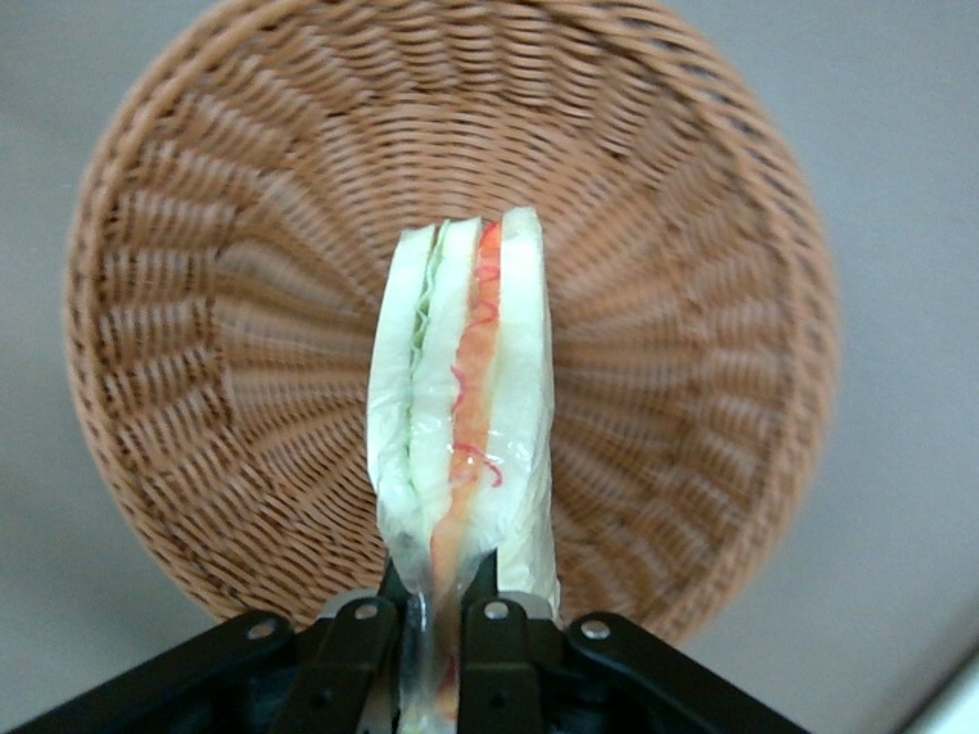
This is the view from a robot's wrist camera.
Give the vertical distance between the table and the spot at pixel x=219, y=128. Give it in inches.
Its height is 1.4 inches.
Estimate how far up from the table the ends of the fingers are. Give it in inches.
The drop is 4.8 inches.
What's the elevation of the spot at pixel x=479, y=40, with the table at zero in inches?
Its height is 1.3 inches.
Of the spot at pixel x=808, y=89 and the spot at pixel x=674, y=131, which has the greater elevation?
It's the spot at pixel x=674, y=131.
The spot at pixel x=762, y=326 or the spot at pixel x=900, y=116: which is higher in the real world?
The spot at pixel x=762, y=326 is higher.
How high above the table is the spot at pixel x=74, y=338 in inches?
Its height is 2.0 inches.
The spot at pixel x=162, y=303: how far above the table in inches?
It's 1.1 inches up.
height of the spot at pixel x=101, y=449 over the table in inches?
It's 2.0 inches up.
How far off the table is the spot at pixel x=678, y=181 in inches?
Its height is 0.9 inches.
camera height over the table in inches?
It's 10.5 inches up.
